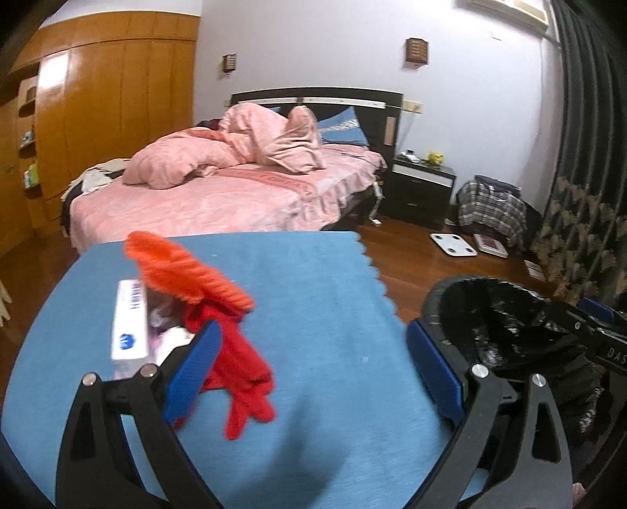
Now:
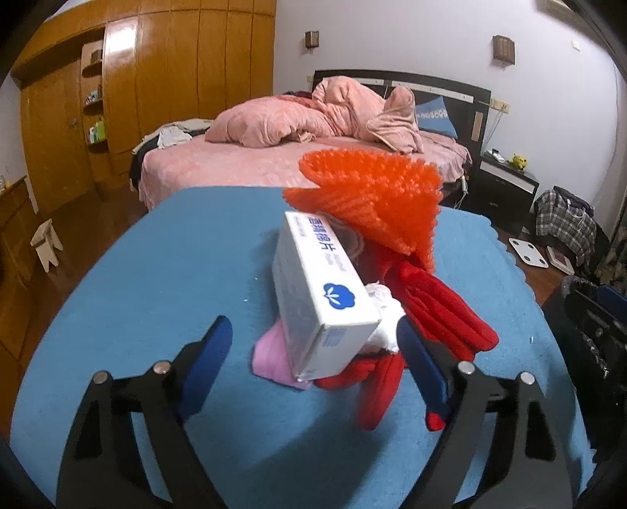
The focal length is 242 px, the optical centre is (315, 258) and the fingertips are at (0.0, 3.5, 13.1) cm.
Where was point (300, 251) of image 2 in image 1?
[116, 311]
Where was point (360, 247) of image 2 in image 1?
[169, 300]
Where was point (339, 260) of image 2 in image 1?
[136, 315]
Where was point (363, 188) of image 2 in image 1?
[146, 265]
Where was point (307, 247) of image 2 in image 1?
[121, 308]
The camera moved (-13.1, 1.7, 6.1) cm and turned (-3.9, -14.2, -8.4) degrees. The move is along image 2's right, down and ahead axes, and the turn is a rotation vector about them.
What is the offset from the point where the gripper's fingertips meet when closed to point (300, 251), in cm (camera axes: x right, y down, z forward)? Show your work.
Same point in image 1: (116, 311)
Lens distortion: too large to triangulate
Depth: about 13.9 cm
Right of the camera = (x - centre x) * depth / focal length = (300 - 315) * 13.9 / 242 = -0.9 cm
Down from the camera = (y - centre y) * depth / focal length = (251 - 258) * 13.9 / 242 = -0.4 cm
Offset = (right, down, depth) - fingertips = (-0.9, -0.4, 13.9) - (0.0, 3.5, 13.1) = (-0.9, -3.9, 0.8) cm
Is that point where the fingertips would close? no
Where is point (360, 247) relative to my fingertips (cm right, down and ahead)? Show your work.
Same point in image 1: (169, 300)
Lens distortion: too large to triangulate
Depth: about 18.0 cm
Right of the camera = (x - centre x) * depth / focal length = (360 - 315) * 18.0 / 242 = 3.3 cm
Down from the camera = (y - centre y) * depth / focal length = (247 - 258) * 18.0 / 242 = -0.8 cm
Offset = (right, down, depth) - fingertips = (3.3, -0.8, 18.0) - (0.0, 3.5, 13.1) = (3.3, -4.3, 4.9) cm
Is that point where the fingertips would close? no
